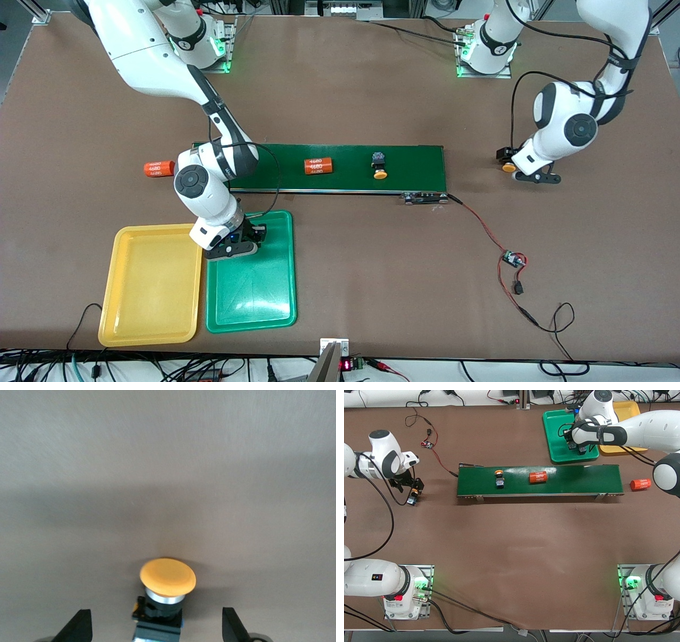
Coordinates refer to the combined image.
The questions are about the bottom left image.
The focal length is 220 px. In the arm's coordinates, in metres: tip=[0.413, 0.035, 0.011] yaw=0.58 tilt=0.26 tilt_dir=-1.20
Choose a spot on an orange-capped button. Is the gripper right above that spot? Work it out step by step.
Orange-capped button: pixel (167, 576)
Spot straight below the gripper: (158, 613)
Error right in the picture ~ 0.008 m
Error up in the picture ~ 0.034 m
Picture right, in the arm's axes = (cos(yaw), sin(yaw)) = (cos(0.58), sin(0.58)) = (0.836, 0.548)
Picture up, in the arm's axes = (-sin(yaw), cos(yaw)) = (-0.548, 0.836)
Move = error right * picture right + error up * picture up = 0.008 * (0.836, 0.548) + 0.034 * (-0.548, 0.836) = (-0.012, 0.033) m
Target = tip + move = (0.413, 0.035) + (-0.012, 0.033) = (0.401, 0.068) m
Length of the move = sqrt((-0.012)**2 + 0.033**2) = 0.035 m
Lined up (within 0.02 m)? 0.035 >= 0.02, so no
